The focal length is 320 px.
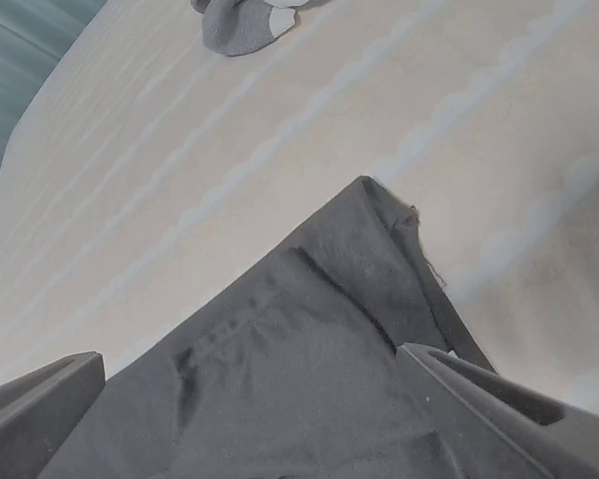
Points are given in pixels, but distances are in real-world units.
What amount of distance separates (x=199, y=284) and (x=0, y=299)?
24.88 inches

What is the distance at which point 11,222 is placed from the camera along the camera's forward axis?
23.96 inches

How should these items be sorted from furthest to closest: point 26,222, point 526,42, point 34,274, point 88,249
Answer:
point 26,222, point 34,274, point 88,249, point 526,42

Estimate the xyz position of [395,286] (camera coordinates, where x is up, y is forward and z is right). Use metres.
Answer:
(-0.024, 0.162, 0.048)

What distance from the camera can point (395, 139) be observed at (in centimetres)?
19.0

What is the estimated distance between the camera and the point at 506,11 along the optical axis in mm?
165

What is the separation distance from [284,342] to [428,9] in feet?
0.805

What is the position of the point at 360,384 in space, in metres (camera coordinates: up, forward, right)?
(-0.073, 0.161, 0.032)

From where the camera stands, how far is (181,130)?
0.996 feet

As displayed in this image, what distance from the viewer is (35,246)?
0.457m

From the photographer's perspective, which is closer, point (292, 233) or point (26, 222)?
point (292, 233)

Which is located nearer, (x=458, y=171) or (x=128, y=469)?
(x=458, y=171)

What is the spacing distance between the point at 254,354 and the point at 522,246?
6.17 inches

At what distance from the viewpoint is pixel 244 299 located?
205mm

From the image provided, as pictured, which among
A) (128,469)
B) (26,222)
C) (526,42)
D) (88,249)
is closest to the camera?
(526,42)

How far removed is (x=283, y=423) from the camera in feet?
0.575

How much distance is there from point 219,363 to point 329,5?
0.987 ft

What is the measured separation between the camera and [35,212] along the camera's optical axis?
507 millimetres

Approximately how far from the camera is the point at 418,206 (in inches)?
6.87

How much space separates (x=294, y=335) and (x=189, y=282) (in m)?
0.104

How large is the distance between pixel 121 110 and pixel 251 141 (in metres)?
0.293

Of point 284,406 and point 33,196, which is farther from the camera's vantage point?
point 33,196

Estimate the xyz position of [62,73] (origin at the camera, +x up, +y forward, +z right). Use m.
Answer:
(0.548, 0.807, -0.789)
